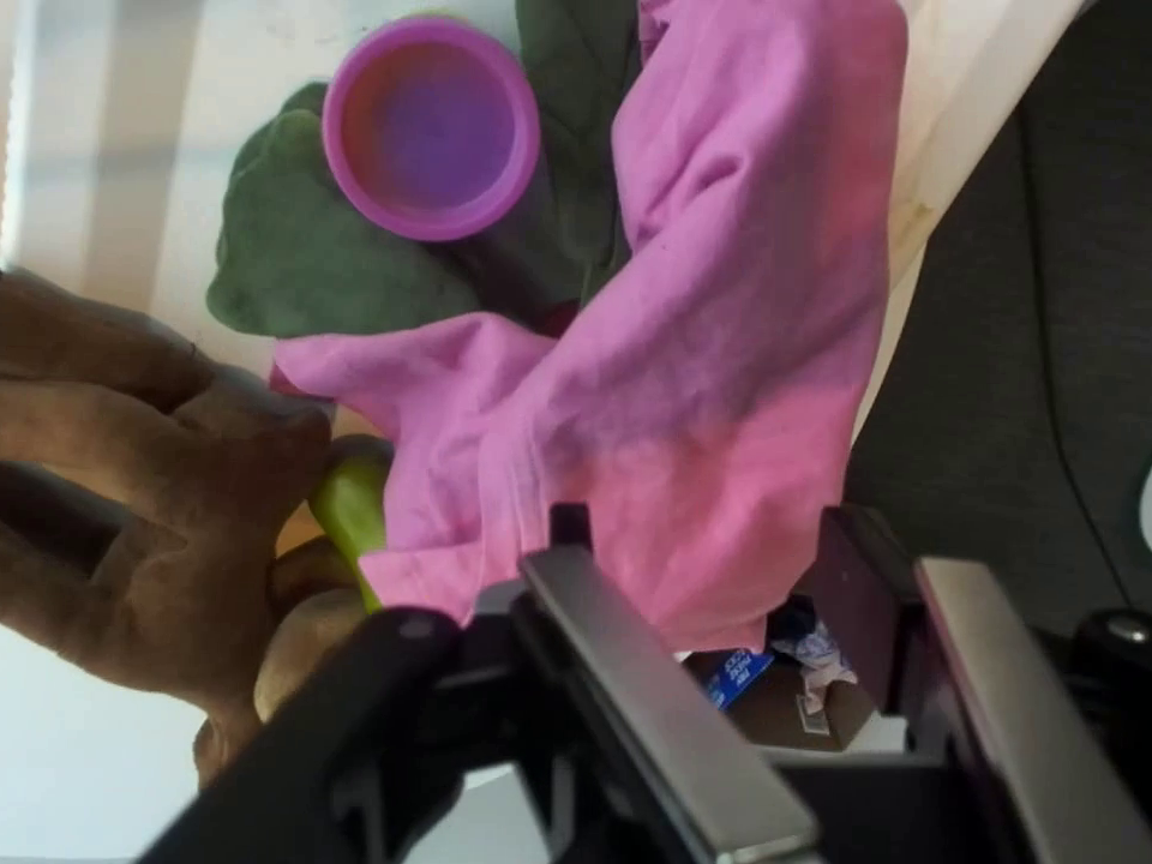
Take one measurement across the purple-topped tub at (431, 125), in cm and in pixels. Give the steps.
True size ≈ 5.1 cm
Edges: (334, 176), (527, 80)
Apparent size = sqrt((527 - 334)^2 + (176 - 80)^2) = 216 px
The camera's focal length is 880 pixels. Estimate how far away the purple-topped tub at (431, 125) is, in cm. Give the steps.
Depth = focal length * true size / apparent size = 880 * 5.1 / 216 = 20.8 cm
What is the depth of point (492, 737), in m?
0.115
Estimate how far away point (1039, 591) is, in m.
1.625
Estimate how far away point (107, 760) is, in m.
0.634
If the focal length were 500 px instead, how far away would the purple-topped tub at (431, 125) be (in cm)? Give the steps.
Depth = focal length * true size / apparent size = 500 * 5.1 / 216 = 11.8 cm
